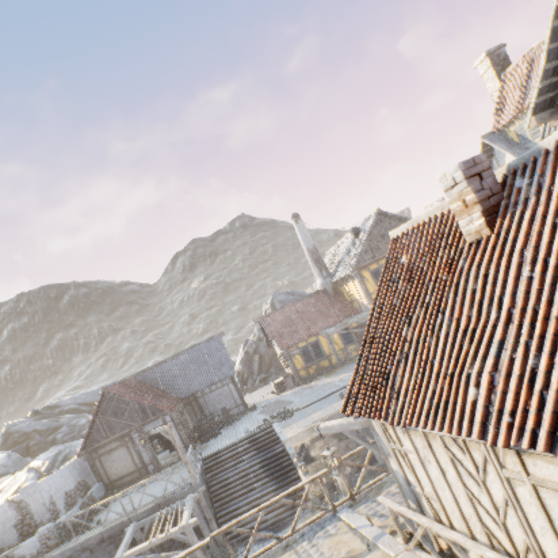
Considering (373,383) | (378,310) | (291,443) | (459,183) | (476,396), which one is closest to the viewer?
(476,396)

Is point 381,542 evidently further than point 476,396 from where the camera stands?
Yes

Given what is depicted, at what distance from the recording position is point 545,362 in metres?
5.06

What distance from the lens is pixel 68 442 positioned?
119 feet

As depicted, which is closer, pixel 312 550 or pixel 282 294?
pixel 312 550

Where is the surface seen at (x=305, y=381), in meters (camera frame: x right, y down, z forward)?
(1.81, 7.48, 30.62)

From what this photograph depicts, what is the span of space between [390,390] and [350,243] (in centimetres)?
2716

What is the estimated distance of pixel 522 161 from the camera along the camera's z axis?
7.12 metres

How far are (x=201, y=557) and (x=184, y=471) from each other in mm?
6799

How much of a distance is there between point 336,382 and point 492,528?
21089 mm

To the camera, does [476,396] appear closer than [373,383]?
Yes

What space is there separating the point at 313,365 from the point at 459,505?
25.7 metres

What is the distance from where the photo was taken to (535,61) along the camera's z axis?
2740 cm

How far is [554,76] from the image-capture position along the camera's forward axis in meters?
11.7

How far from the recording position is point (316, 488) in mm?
19128

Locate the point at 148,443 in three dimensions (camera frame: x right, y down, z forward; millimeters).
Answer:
(-7808, 9856, 24201)

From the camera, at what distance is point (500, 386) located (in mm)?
5520

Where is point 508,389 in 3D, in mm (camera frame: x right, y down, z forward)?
(2799, 1396, 5460)

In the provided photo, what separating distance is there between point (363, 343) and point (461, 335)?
308 centimetres

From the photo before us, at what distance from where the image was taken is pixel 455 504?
22.0 feet

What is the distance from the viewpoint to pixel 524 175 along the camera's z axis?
22.9ft

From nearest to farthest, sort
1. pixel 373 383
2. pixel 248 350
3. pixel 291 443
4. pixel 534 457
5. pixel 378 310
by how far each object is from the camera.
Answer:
pixel 534 457
pixel 373 383
pixel 378 310
pixel 291 443
pixel 248 350

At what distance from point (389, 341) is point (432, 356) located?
5.09 feet
